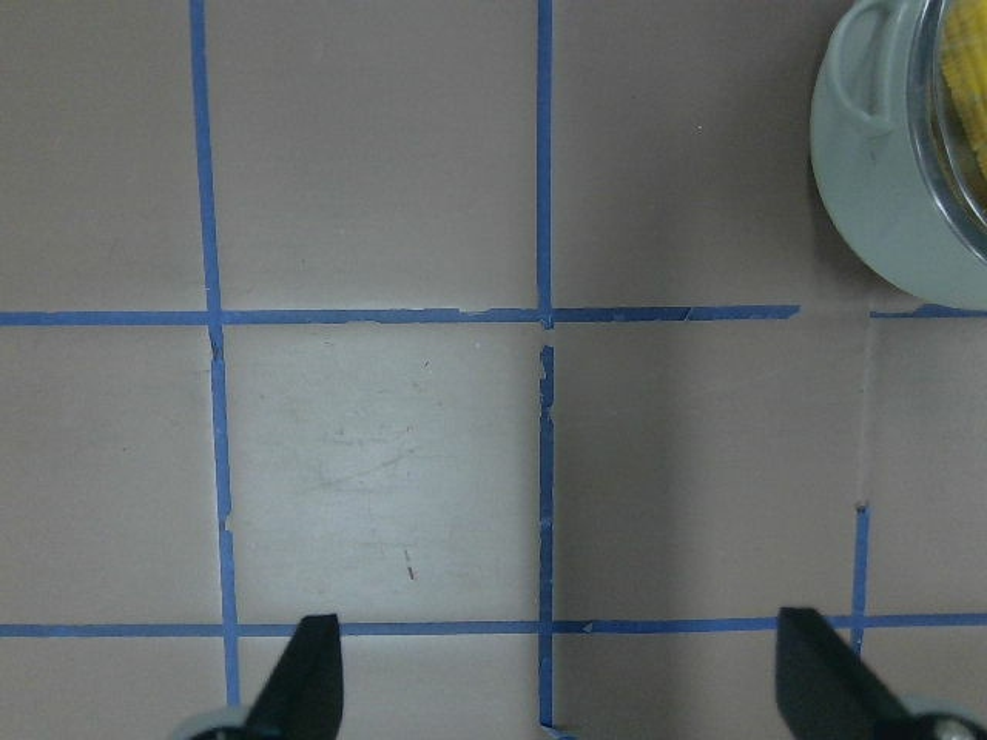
Quick one: gripper-relative move to the pot seen at (879, 185), all three components?
A. right: 0.217 meters, up: 0.139 meters and forward: 0.292 meters B. left: 0.217 meters, up: 0.139 meters and forward: 0.292 meters C. left: 0.217 meters, down: 0.139 meters and forward: 0.292 meters D. right: 0.217 meters, down: 0.139 meters and forward: 0.292 meters
=> A
